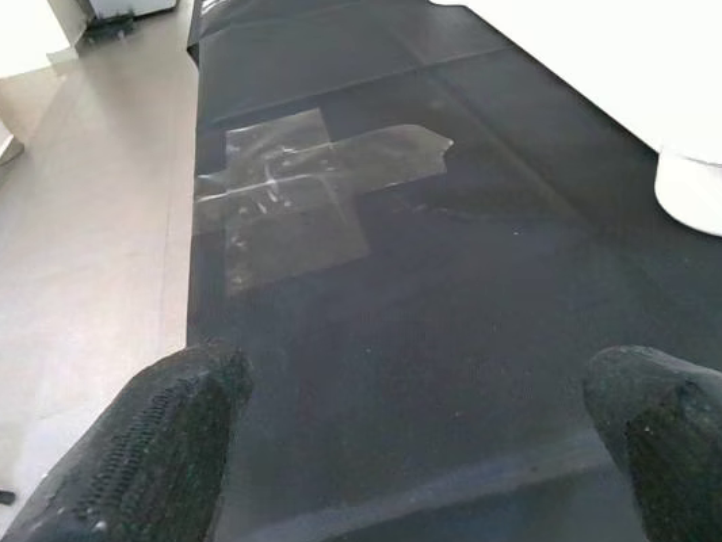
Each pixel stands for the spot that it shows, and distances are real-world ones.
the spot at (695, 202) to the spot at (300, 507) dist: 0.203 m
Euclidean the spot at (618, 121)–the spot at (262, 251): 0.212 m
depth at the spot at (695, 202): 0.228 m
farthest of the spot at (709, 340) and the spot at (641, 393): The spot at (709, 340)
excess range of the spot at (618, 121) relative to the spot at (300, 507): 0.120 m
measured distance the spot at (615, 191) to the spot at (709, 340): 0.099 m
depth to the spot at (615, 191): 0.270 m
